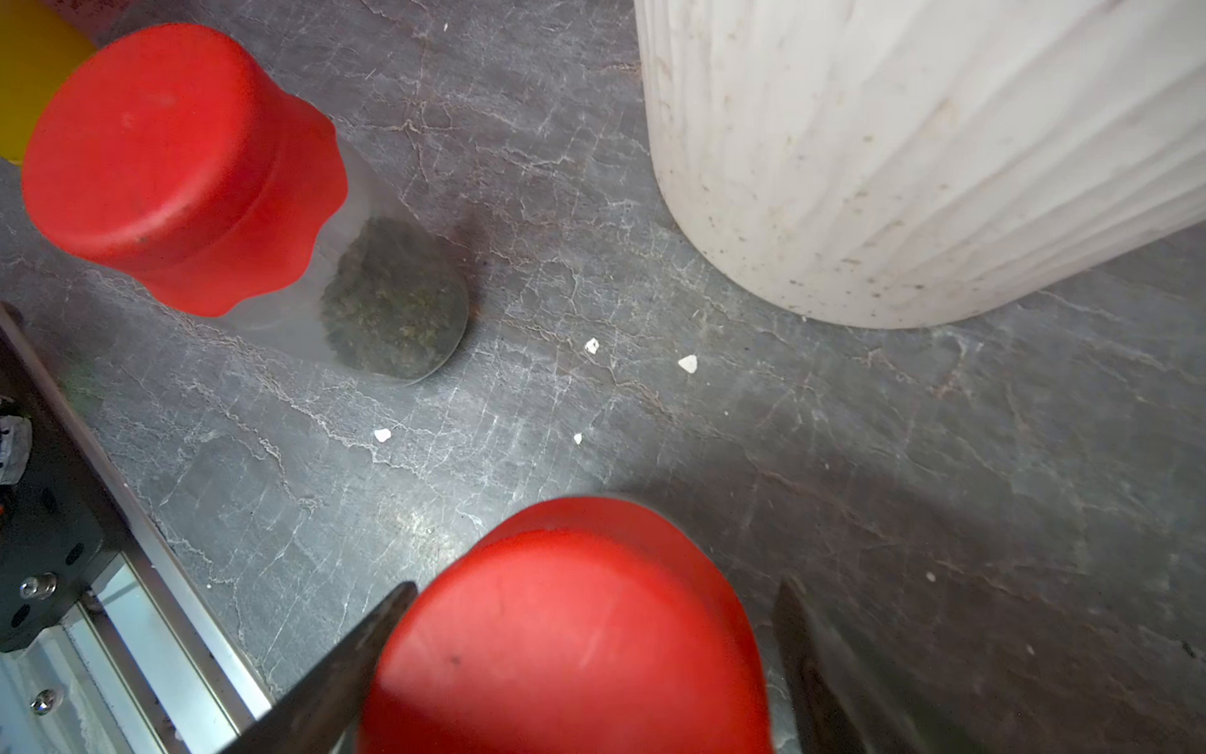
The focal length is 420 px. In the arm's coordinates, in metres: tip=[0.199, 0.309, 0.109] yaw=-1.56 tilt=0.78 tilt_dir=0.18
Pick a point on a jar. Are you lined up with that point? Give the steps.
Jar: pixel (195, 181)
Where the gripper would land if lowered vertically: (634, 560)
Gap right in the image ~ -0.089 m
Gap up in the image ~ 0.088 m
Image right, in the arm's axes = (cos(yaw), sin(yaw)) = (cos(-1.56), sin(-1.56)) = (0.011, -1.000)
Image up, in the arm's axes = (-sin(yaw), cos(yaw)) = (1.000, 0.011)
Move = gap right * image right + gap up * image up = -0.089 * (0.011, -1.000) + 0.088 * (1.000, 0.011) = (0.087, 0.090) m
Goal = tip + move = (0.199, 0.309) + (0.087, 0.090) = (0.286, 0.399) m
Distance to move = sqrt(0.087**2 + 0.090**2) = 0.125 m
Lined up (within 0.02 m)? 0.125 >= 0.02, so no
